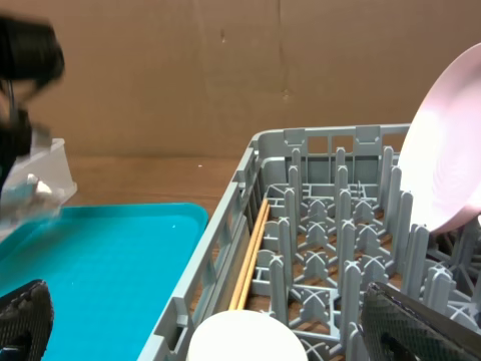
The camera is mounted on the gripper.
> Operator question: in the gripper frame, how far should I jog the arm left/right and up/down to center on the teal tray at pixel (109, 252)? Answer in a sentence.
To center the teal tray at pixel (109, 252) on the tool axis, the gripper moves 13.0 cm left and 19.8 cm down.
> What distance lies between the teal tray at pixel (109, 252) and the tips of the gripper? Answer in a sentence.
Right now, the teal tray at pixel (109, 252) is 36.9 cm from the gripper tips.
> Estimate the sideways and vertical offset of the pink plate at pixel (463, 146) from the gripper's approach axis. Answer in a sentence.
The in-plane displacement from the gripper axis to the pink plate at pixel (463, 146) amounts to 24.2 cm right and 2.7 cm down.
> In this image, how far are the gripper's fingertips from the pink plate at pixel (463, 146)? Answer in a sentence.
The distance from the fingertips to the pink plate at pixel (463, 146) is 32.8 cm.
